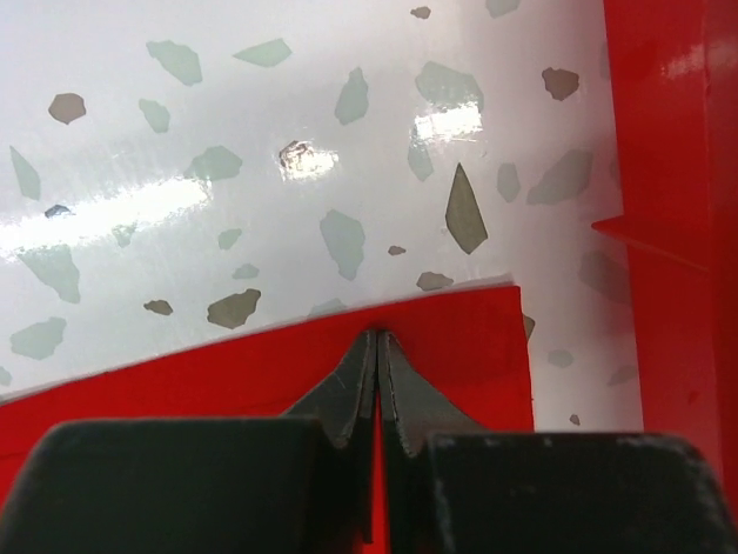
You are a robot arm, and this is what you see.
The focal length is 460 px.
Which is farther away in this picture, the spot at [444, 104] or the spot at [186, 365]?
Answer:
spot at [186, 365]
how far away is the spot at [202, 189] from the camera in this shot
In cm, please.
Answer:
13.9
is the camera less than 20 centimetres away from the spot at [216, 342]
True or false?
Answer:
True.
